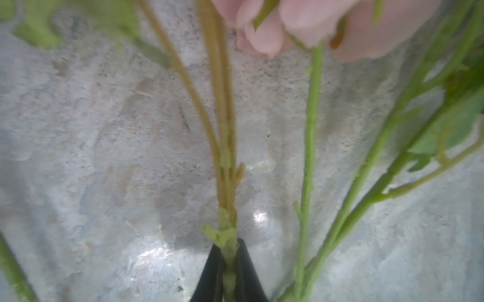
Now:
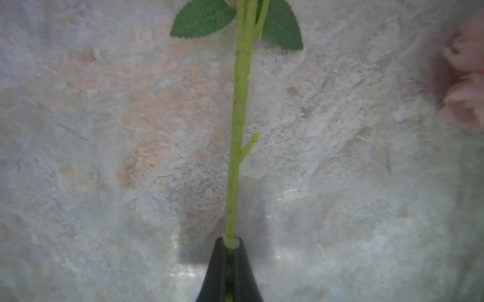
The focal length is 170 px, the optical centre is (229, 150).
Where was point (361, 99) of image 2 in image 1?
[130, 43]
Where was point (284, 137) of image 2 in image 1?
[41, 104]
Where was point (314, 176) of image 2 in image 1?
[96, 147]
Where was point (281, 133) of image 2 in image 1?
[36, 99]
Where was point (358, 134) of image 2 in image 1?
[137, 89]
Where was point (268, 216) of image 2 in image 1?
[53, 201]
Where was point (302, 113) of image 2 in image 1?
[55, 70]
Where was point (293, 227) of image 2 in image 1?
[89, 209]
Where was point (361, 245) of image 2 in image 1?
[174, 214]
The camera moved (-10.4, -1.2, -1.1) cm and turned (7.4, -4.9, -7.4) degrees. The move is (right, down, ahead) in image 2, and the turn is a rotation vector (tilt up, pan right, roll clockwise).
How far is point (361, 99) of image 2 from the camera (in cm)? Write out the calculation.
Match in image 1: (130, 43)
Lens distortion: small, but non-square pixels can throw off triangulation
Depth ≈ 9.3 cm
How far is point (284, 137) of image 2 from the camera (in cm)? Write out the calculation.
Match in image 1: (41, 104)
Lens distortion: small
With the camera's turn undone = (41, 104) rotated by (-7.4, 4.9, 7.4) degrees = (81, 109)
Parallax in x = 81 − 284 = -203 px
Pixels from centre = 81 − 229 = -148 px
Depth = (focal length × move right − pixels from centre × move ahead) / parallax = (170 × (-10.4) − (-148) × (-1.1)) / (-203) = (-1768 − 162.8) / (-203) = -1930.8 / (-203) = 9.5 cm
